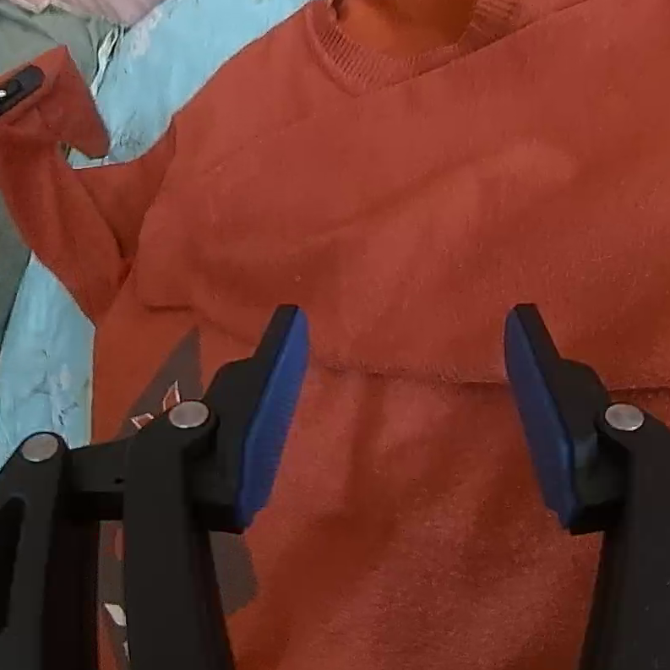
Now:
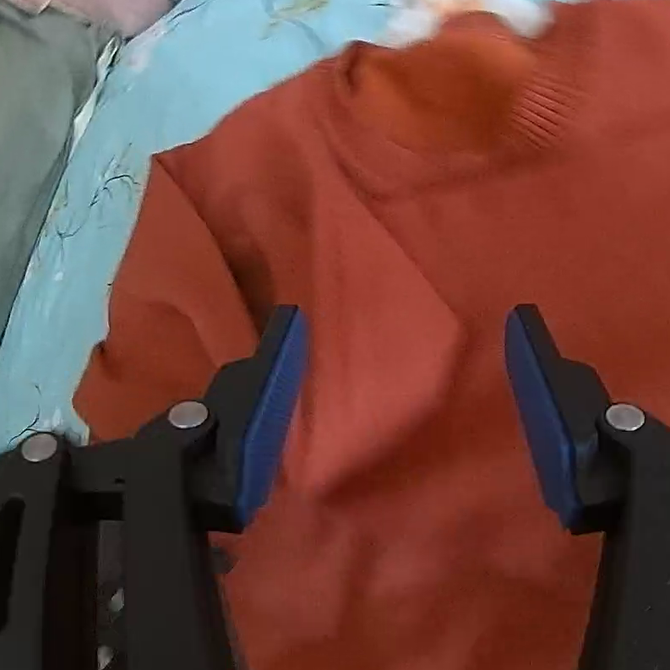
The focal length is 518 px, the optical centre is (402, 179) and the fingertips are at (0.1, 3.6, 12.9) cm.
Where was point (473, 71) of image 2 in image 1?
out of view
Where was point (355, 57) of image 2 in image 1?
out of view
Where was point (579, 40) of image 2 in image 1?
out of view
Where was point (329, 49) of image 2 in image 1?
out of view
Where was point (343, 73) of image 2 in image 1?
[330, 6]
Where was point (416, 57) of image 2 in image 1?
out of view
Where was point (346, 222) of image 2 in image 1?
[333, 123]
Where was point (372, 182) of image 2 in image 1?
[356, 85]
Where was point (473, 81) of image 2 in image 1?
out of view
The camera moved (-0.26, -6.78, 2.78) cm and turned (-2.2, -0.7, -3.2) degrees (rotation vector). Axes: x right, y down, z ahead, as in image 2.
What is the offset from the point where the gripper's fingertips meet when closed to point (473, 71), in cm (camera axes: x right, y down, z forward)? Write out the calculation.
In image 1: out of view, so can't triangulate
Depth by eye ≈ 23.8 cm
Right of the camera ≈ 3.4 cm
Down from the camera ≈ -5.1 cm
From the fingertips = (right, down, depth) - fingertips = (3.4, -5.1, 23.8) - (0.1, 3.6, 12.9) = (3.3, -8.7, 10.9) cm
Is that point where the fingertips would close? no
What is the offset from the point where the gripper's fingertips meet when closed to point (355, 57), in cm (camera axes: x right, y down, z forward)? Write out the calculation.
In image 1: out of view, so can't triangulate
Depth by eye ≈ 29.5 cm
Right of the camera ≈ -2.7 cm
Down from the camera ≈ -7.1 cm
From the fingertips = (right, down, depth) - fingertips = (-2.7, -7.1, 29.5) - (0.1, 3.6, 12.9) = (-2.8, -10.7, 16.6) cm
Is that point where the fingertips would close? no
